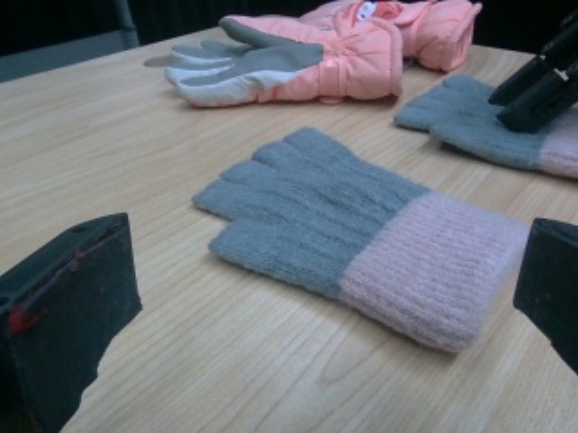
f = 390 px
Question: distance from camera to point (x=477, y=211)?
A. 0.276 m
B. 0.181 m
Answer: B

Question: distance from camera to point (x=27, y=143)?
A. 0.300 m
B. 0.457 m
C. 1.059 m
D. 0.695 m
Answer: A

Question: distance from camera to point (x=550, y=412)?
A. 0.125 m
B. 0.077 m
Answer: A

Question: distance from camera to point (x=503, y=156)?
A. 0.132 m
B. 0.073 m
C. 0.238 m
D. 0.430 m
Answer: C

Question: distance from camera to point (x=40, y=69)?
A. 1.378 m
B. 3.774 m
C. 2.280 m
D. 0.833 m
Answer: A

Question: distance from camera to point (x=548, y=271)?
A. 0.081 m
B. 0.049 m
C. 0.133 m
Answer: A

